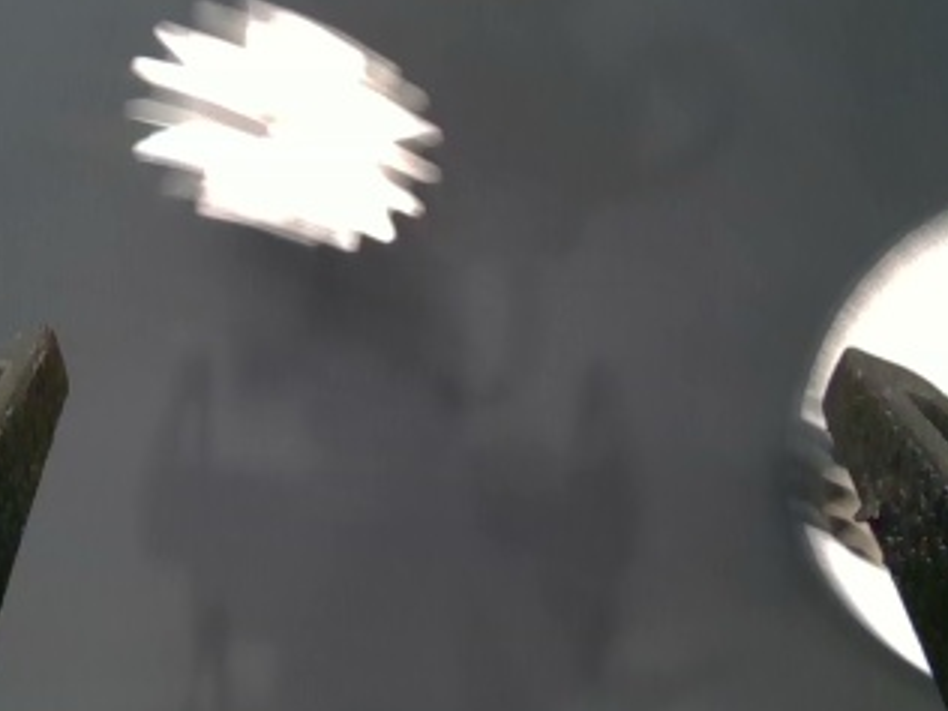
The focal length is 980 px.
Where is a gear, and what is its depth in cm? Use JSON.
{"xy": [286, 124], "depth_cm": 23.5}
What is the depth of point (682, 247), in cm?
26.4
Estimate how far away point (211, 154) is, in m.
0.231
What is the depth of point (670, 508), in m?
0.273
